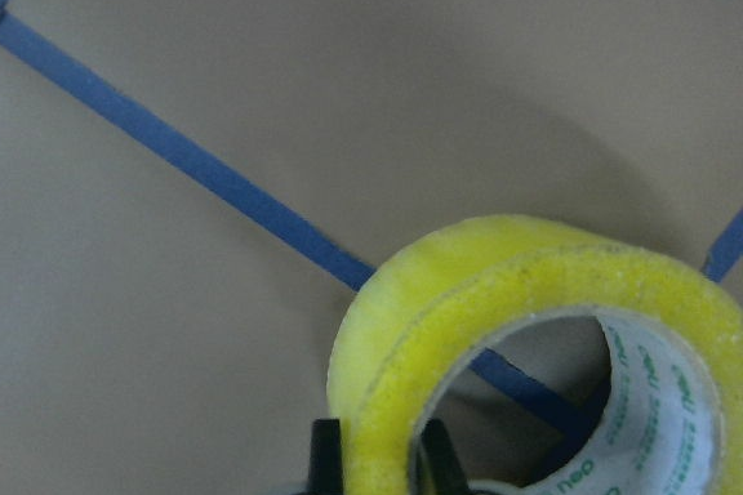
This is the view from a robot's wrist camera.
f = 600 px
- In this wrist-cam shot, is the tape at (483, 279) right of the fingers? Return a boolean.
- true
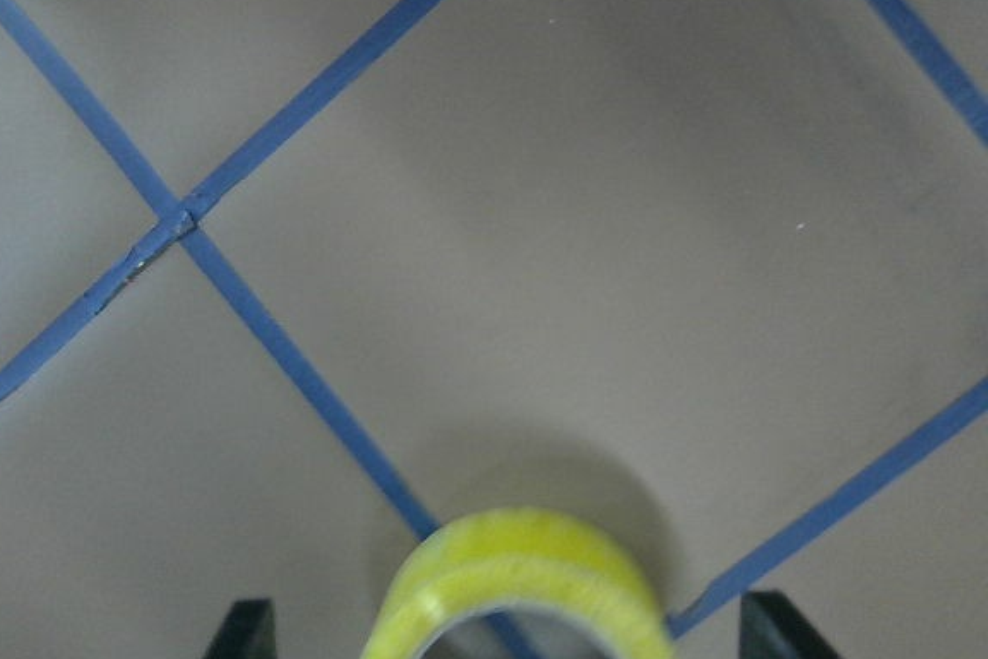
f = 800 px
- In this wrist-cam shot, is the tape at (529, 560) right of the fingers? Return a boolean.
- true
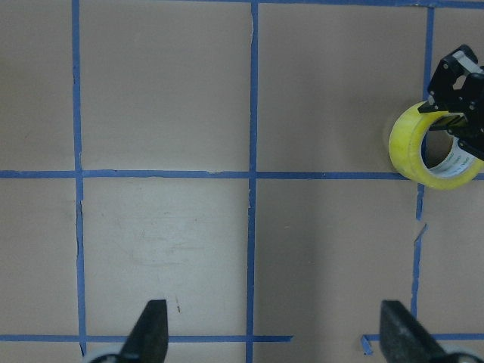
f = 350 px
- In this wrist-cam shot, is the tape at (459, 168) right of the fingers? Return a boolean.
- true
